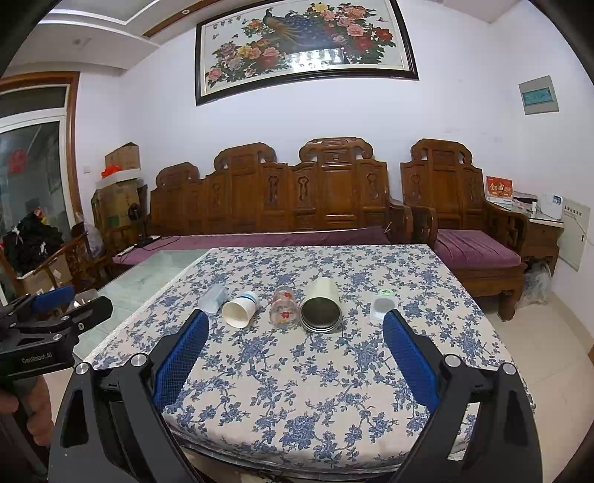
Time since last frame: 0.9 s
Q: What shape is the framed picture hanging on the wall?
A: The framed picture is a wide rectangle.
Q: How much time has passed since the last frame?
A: 0.9 seconds have passed since the last frame.
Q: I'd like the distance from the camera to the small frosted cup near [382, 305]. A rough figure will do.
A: 48cm
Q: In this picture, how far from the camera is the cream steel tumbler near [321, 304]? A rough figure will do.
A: 49cm
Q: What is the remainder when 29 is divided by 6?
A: The remainder is 5.
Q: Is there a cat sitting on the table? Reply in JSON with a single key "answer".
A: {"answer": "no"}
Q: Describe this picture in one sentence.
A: A black gripper with blue pads faces several cups and containers on a table with a blue floral cloth, in a living room with carved wooden seating.
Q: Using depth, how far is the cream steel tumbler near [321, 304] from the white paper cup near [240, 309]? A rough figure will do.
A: 18cm
